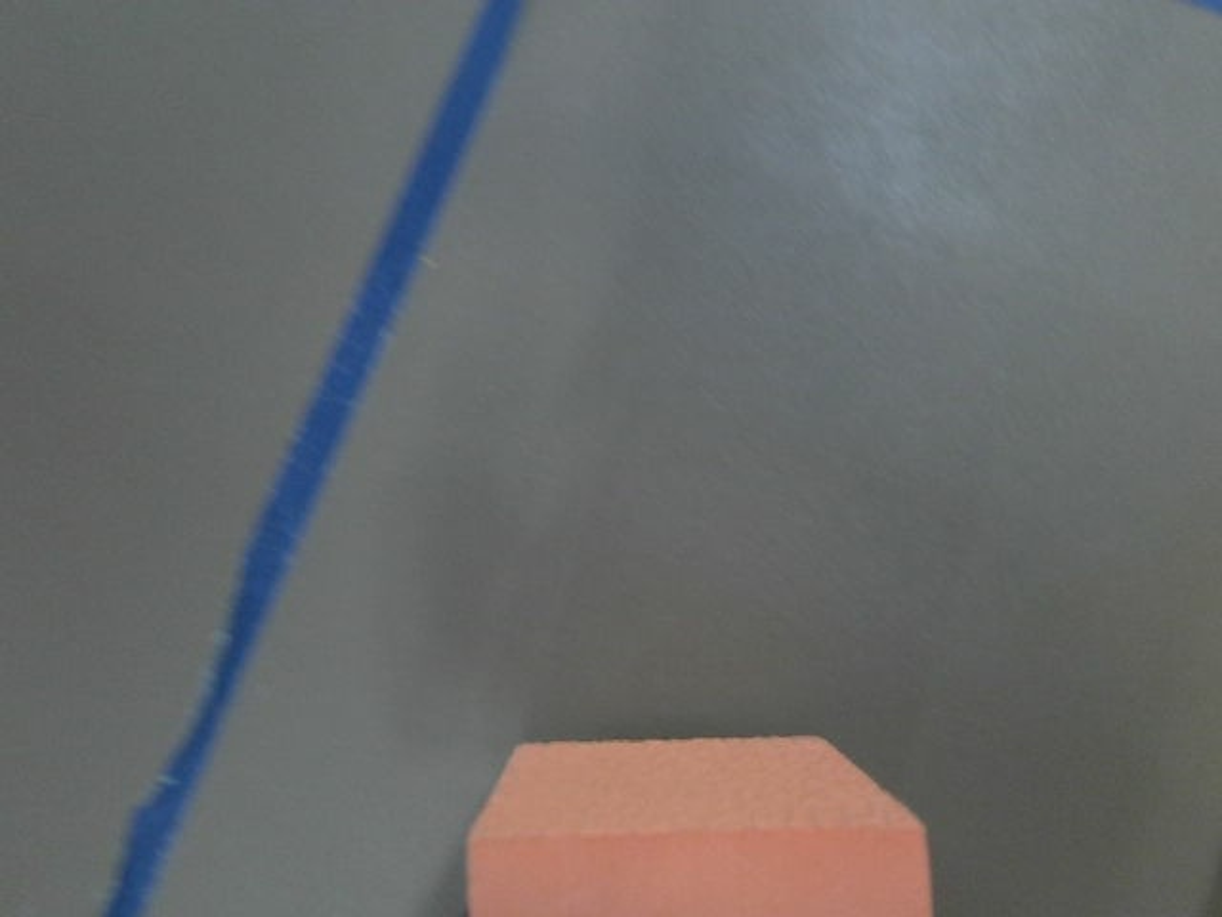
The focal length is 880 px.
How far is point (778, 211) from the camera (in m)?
0.196
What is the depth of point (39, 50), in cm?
20.5
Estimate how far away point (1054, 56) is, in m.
0.199
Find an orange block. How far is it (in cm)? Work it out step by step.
Position in the image: (694, 826)
Endpoints: (474, 827), (921, 827)
Span in pixels = 921 − 474 = 447 px
Physical span ≈ 6.1 cm
Distance = focal length × physical span / span in pixels = 880 × 6.1 / 447 = 12.0 cm
